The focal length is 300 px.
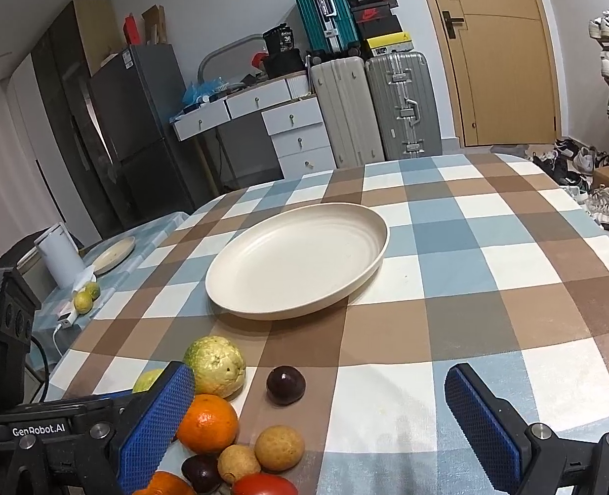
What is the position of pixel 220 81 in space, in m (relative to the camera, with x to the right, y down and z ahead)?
(-0.646, -1.273, 2.001)

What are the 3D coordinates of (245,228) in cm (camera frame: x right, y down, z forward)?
(-9.3, -3.1, 47.8)

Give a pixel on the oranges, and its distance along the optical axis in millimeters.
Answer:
(207, 423), 151 millimeters

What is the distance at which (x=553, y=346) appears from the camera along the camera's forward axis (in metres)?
0.151

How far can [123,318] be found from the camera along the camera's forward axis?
1.175 feet

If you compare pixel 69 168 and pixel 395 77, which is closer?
pixel 395 77

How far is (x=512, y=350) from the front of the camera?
163 millimetres

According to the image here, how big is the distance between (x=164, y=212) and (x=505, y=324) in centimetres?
243.6

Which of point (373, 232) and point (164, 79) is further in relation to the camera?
point (164, 79)

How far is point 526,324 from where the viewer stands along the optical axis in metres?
0.176

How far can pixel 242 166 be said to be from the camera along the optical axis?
2395mm

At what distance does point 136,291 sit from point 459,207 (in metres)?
0.477

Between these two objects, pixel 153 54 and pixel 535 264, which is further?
pixel 153 54

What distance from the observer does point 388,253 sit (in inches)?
12.05

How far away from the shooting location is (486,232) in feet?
0.936

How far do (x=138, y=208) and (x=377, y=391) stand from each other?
2.648 meters

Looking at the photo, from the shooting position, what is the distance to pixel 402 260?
0.289 meters

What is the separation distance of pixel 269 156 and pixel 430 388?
234.5cm
